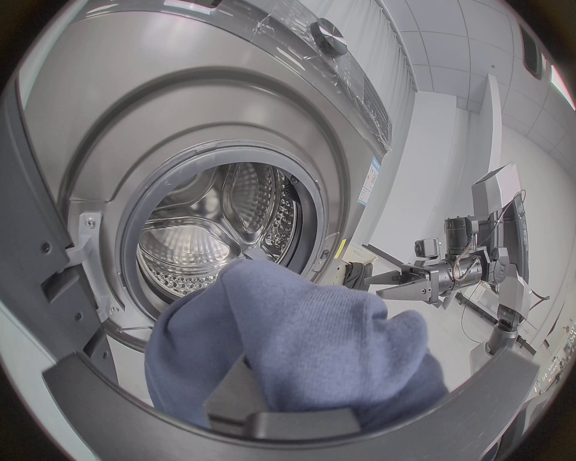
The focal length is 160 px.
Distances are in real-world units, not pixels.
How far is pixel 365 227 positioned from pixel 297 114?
2.168m

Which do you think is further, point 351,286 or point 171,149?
point 351,286

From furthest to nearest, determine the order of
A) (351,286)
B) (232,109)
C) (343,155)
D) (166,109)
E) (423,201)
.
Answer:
(423,201), (351,286), (343,155), (232,109), (166,109)

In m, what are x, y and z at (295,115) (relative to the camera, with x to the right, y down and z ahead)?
(0.010, -0.138, 0.161)

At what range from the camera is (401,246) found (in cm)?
190.0

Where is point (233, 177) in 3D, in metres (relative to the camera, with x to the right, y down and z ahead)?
(-0.157, -0.153, 0.427)

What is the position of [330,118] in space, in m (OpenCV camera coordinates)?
(0.060, -0.155, 0.182)

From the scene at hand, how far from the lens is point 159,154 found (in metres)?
0.102

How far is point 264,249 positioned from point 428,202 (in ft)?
7.303

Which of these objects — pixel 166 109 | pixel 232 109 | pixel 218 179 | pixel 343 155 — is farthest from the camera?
pixel 218 179

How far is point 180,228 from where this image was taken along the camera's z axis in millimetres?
408

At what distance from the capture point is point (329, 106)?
171mm

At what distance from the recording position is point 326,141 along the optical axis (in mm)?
206

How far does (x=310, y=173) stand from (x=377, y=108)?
217 mm

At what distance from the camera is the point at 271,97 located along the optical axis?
13.5 cm

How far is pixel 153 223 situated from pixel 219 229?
20.1 cm

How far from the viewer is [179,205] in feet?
1.201

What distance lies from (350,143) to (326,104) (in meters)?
0.086

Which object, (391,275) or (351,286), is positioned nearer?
(391,275)

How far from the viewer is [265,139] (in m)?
0.156

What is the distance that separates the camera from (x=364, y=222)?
1.942 meters

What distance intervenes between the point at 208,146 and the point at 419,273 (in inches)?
13.11
